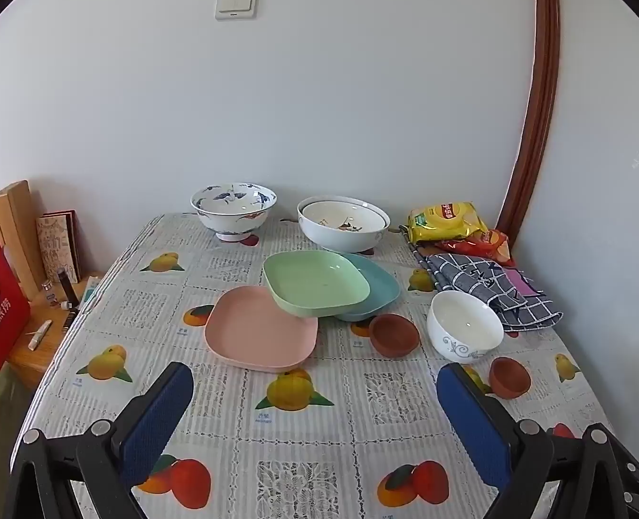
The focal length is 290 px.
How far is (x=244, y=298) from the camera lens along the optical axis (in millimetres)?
416

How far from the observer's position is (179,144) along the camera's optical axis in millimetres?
602

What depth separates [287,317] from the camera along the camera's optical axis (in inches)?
15.81

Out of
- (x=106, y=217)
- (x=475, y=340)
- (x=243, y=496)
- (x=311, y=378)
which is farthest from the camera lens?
(x=106, y=217)

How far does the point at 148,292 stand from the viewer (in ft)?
1.365

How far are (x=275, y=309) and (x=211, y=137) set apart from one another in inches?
17.64

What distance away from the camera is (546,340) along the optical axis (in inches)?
16.88

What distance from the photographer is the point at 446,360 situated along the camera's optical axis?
38.0 centimetres

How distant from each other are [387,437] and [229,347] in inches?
8.73

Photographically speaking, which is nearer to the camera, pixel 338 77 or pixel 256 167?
pixel 338 77

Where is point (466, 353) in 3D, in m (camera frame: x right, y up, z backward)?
(0.193, -0.118, -0.332)

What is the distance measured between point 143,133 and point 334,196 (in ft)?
1.654

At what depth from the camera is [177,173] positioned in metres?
0.635

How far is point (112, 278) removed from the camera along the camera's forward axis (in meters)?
0.431

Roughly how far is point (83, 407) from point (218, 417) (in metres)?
0.176

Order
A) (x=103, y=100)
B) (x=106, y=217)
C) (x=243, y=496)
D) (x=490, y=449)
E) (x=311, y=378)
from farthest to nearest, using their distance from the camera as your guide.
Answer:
(x=106, y=217) → (x=103, y=100) → (x=311, y=378) → (x=243, y=496) → (x=490, y=449)

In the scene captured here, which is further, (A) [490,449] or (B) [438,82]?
(B) [438,82]

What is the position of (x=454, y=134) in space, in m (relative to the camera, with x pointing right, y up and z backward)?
(0.345, 0.327, -0.650)

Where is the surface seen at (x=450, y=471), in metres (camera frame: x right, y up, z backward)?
(0.145, -0.228, -0.233)

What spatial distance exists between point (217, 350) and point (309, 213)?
0.390 meters

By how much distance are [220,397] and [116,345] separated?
17.5 cm

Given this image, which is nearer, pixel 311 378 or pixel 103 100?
pixel 311 378

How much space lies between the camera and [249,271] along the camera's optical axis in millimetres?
502
